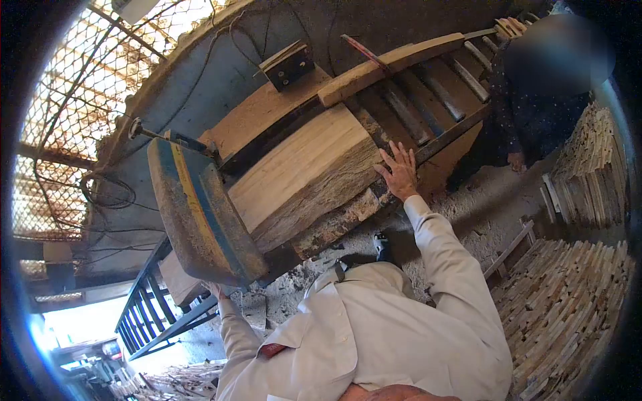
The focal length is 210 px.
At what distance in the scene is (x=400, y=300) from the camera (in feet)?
1.095

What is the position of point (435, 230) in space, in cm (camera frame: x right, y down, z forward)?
(26.7, 4.9, 45.4)

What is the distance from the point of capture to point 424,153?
594mm

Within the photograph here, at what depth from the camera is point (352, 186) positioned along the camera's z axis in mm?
607

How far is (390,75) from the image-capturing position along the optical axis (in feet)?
2.116

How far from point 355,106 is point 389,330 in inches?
26.50

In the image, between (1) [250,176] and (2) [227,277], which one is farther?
(1) [250,176]

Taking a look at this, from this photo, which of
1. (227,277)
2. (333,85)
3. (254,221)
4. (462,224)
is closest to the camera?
(227,277)

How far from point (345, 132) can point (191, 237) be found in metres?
0.518

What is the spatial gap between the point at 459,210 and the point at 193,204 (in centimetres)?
168.7

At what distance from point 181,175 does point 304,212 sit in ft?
1.288

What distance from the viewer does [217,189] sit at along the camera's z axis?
1.769 feet

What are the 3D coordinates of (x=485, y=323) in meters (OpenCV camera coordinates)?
(0.233, 0.167, 0.198)

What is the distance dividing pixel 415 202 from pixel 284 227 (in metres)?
0.398

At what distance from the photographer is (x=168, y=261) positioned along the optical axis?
2.373ft

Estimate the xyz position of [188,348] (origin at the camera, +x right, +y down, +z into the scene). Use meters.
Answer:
(-2.034, 2.038, 1.967)

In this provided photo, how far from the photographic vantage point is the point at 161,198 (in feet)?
1.238

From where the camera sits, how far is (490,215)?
53.38 inches

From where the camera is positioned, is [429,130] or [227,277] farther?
[429,130]

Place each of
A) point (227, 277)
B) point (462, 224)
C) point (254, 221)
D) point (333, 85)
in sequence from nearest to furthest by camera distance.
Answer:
1. point (227, 277)
2. point (333, 85)
3. point (254, 221)
4. point (462, 224)

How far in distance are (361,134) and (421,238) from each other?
0.356 m

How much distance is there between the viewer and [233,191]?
2.175 feet

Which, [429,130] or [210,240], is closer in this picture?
[210,240]
